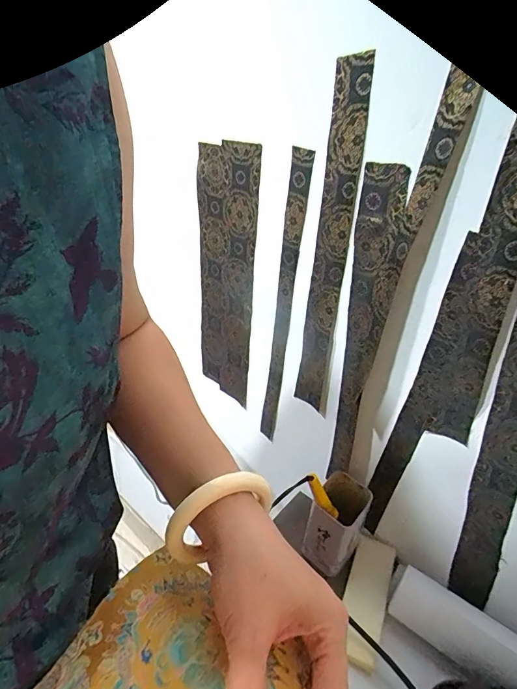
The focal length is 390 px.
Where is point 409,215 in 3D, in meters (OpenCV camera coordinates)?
(0.142, -0.121, 0.367)

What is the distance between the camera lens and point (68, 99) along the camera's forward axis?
0.587 feet

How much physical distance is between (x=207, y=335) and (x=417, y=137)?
16.78 inches

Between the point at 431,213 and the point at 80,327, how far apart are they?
310mm

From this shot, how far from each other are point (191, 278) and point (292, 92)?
1.016ft

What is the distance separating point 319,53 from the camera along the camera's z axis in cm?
39.2

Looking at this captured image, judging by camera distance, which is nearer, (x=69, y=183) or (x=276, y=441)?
(x=69, y=183)

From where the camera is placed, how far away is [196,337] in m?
0.680

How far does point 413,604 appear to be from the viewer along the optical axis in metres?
0.467

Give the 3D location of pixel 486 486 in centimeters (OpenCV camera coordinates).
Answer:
(25.2, 15.7, 43.3)

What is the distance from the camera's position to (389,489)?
53.0cm

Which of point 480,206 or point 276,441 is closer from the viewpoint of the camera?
point 480,206

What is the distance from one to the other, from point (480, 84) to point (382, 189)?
0.107 metres

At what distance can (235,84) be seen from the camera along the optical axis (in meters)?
0.475

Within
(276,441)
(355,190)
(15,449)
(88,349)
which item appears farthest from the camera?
(276,441)

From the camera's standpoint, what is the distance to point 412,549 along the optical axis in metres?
0.521

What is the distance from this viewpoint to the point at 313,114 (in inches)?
16.27

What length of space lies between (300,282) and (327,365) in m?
0.114

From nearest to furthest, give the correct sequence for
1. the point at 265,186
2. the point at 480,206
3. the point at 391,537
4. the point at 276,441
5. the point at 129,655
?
1. the point at 129,655
2. the point at 480,206
3. the point at 265,186
4. the point at 391,537
5. the point at 276,441

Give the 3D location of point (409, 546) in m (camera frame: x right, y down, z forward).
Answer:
(0.201, 0.270, 0.523)

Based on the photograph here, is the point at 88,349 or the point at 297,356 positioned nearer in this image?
the point at 88,349

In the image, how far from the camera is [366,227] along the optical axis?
0.411m

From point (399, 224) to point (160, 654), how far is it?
38.8 cm
